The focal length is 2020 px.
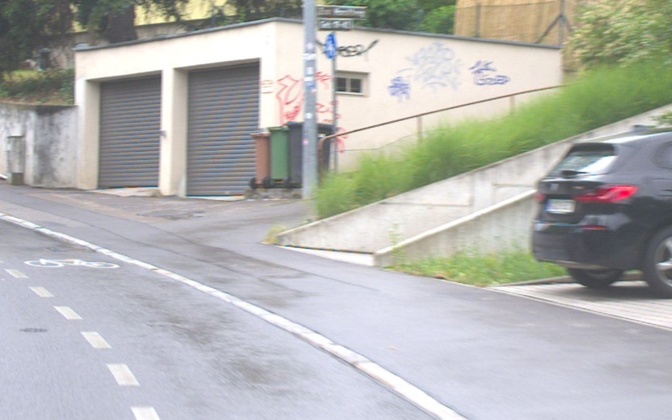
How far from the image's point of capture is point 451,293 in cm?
1846

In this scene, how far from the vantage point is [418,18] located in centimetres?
4283

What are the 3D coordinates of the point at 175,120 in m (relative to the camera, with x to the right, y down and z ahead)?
(-2.93, -1.62, 36.71)

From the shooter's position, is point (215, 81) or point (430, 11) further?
point (430, 11)

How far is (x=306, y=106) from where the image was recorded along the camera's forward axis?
33.6 metres

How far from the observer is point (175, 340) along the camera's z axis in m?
14.4

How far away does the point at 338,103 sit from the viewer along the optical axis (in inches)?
1338

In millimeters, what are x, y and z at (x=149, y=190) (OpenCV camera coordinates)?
(-3348, -336, 36252)

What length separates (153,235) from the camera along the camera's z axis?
26646mm

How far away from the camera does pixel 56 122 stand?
127 ft

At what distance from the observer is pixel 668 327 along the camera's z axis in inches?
587

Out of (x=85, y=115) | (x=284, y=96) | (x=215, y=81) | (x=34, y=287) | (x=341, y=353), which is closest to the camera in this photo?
(x=341, y=353)

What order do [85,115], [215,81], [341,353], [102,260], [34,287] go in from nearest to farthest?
1. [341,353]
2. [34,287]
3. [102,260]
4. [215,81]
5. [85,115]

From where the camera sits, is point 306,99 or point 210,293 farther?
point 306,99

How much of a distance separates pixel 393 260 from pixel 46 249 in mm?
4313

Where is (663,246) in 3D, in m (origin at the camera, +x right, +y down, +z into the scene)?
(2.75, 0.31, 16.97)

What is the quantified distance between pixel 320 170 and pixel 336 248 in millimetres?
5522

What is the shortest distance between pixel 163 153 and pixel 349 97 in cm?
485

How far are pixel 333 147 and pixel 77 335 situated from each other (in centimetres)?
1672

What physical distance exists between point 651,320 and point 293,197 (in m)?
17.0

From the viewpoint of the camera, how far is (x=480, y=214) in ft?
86.1

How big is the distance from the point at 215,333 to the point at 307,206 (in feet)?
50.3
